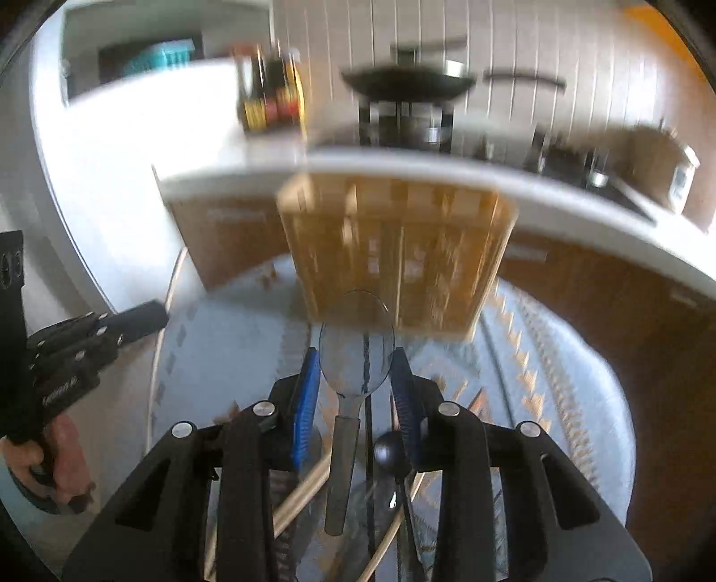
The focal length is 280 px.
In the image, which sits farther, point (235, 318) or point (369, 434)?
point (235, 318)

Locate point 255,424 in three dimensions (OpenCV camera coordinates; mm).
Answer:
(-30, 39, 70)

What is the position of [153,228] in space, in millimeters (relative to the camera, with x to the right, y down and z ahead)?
(-454, -140, 481)

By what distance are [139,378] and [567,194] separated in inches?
25.15

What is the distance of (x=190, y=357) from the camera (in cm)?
26.7

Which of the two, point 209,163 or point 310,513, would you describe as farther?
point 209,163

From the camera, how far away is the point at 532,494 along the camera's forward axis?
43 mm

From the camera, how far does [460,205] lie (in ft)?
0.77

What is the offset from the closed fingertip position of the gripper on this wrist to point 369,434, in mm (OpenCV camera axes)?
(9, 81, 77)

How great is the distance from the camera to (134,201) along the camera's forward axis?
41.1 centimetres

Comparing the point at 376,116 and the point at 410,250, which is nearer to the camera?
the point at 410,250

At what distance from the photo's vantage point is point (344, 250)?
0.721 feet

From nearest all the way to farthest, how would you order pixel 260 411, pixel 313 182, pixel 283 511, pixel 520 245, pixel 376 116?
pixel 260 411
pixel 283 511
pixel 313 182
pixel 520 245
pixel 376 116

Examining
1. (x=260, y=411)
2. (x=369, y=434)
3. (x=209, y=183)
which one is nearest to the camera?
(x=260, y=411)

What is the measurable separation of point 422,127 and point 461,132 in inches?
6.34

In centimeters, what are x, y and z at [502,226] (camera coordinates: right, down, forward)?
(10.3, -4.6, 17.3)

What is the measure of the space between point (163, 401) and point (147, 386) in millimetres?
36

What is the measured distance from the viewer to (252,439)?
6.4 centimetres

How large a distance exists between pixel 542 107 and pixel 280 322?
0.98 m

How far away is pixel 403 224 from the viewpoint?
189 mm

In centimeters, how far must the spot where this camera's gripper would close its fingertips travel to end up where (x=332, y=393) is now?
12.3

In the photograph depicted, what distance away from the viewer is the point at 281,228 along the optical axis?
18.57 inches

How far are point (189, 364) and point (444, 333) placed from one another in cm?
27.8

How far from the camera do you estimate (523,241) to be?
1.158 ft

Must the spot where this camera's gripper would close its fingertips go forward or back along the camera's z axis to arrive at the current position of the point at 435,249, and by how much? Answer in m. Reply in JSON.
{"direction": "forward", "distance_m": 0.070}

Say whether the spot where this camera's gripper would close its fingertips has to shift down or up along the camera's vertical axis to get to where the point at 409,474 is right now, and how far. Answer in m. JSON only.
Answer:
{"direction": "down", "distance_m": 0.106}

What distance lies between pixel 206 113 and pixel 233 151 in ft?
0.61
